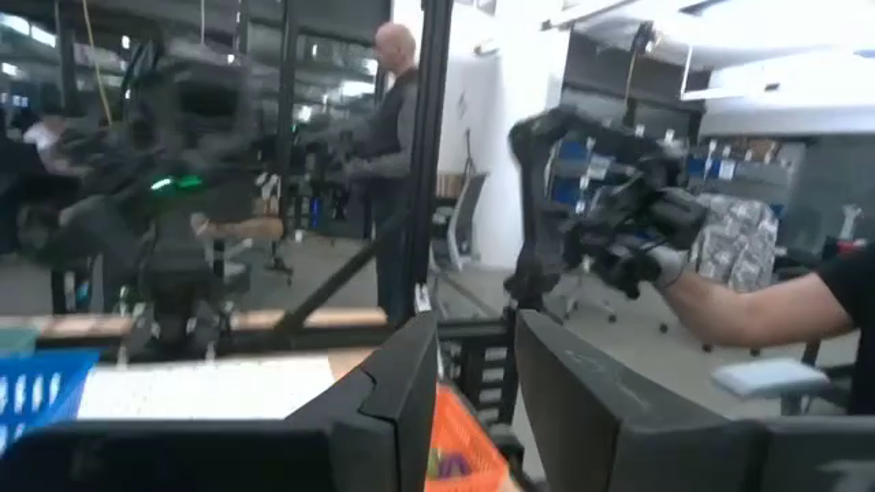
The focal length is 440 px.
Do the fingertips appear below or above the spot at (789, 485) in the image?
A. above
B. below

A

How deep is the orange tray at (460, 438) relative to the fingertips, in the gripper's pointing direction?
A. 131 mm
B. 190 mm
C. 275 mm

C

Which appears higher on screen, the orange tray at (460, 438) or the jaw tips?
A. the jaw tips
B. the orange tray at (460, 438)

A

